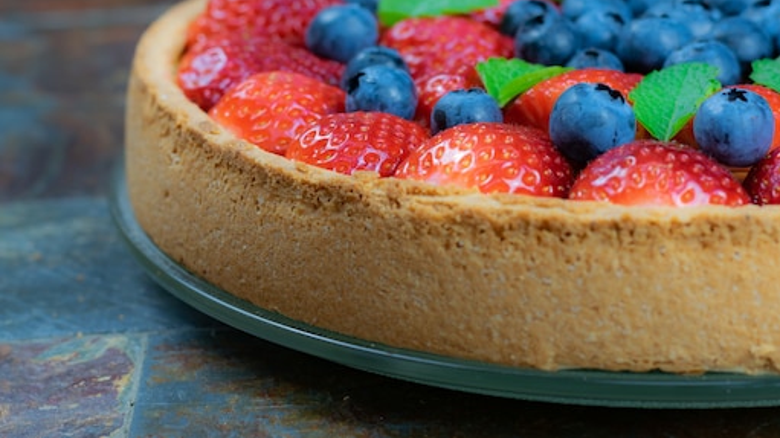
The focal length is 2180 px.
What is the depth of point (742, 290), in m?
0.372
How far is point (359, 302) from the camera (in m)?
0.392
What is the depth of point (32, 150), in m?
0.546
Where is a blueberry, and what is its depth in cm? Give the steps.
Location: (589, 121)
Edges: (551, 138), (629, 106)
Apparent size = sqrt((629 - 551)^2 + (138 - 106)^2) = 84 px
Actual size: about 1.5 cm
Depth = focal length * actual size / apparent size = 2180 * 1.5 / 84 = 38.9 cm
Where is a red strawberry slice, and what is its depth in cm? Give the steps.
Location: (658, 177)
Edges: (579, 174), (739, 182)
Apparent size = sqrt((739 - 579)^2 + (182 - 174)^2) = 160 px
Actual size: about 2.8 cm
Depth = focal length * actual size / apparent size = 2180 * 2.8 / 160 = 38.1 cm
